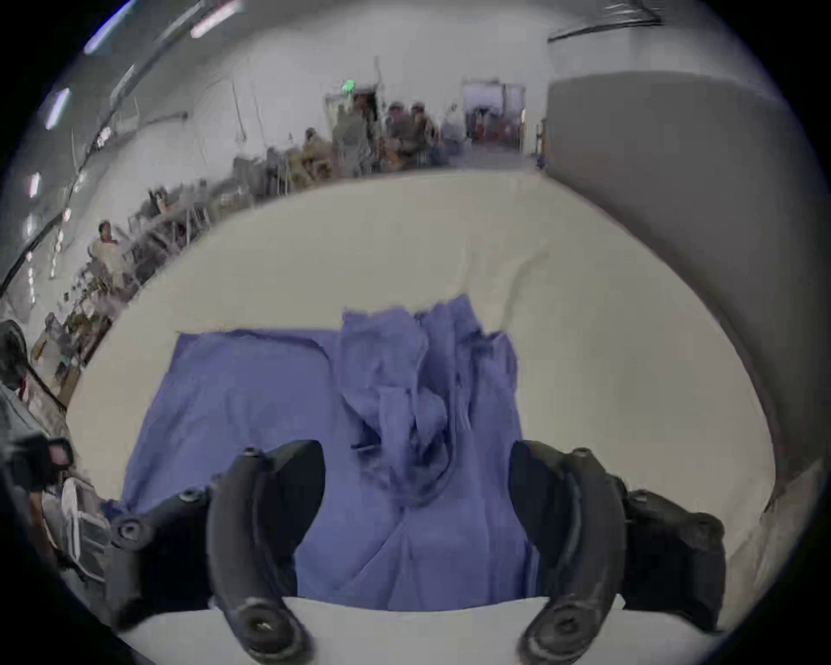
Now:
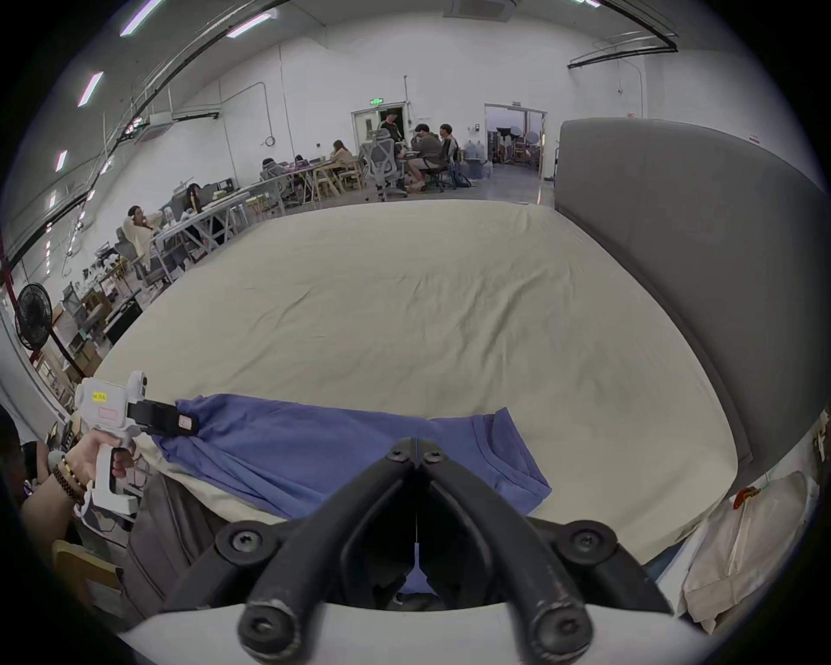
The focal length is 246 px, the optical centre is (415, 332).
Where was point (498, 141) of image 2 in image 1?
[476, 120]
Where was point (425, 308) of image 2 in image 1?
[392, 305]
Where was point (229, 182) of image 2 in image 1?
[202, 181]
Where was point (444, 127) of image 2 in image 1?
[417, 106]
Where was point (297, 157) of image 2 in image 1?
[270, 150]
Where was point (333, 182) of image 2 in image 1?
[307, 173]
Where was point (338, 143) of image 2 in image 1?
[310, 131]
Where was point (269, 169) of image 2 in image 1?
[240, 166]
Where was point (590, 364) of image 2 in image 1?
[630, 374]
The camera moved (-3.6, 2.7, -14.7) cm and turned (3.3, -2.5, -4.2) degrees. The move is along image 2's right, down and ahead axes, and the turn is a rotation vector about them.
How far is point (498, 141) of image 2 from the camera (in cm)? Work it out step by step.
Match in image 1: (476, 120)
Lens distortion: too large to triangulate
Estimated depth ≈ 513.5 cm
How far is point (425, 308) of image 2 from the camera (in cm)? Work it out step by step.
Match in image 1: (392, 305)
Lens distortion: small
With the camera's turn undone = (392, 305) rotated by (-3.3, 2.5, 4.2) degrees = (404, 318)
Shift in x = 404 - 425 = -21 px
Pixels from centre = 404 - 415 = -11 px
Depth = (focal length × move right - pixels from centre × move ahead) / shift = (246 × (-3.6) - (-11) × (-14.7)) / (-21) = (-885.6 - 161.7) / (-21) = -1047.3 / (-21) = 49.9 cm
